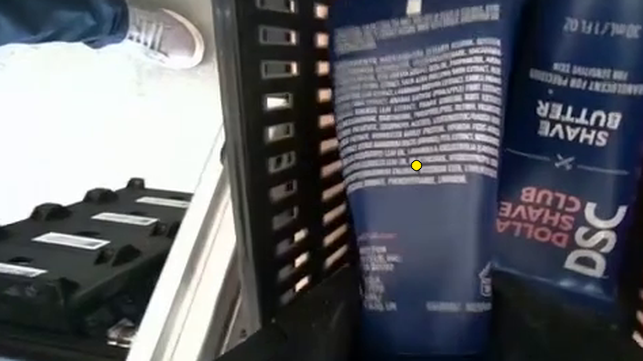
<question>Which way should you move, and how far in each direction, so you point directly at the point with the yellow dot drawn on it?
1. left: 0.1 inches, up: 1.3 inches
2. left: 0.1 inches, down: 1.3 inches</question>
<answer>1</answer>
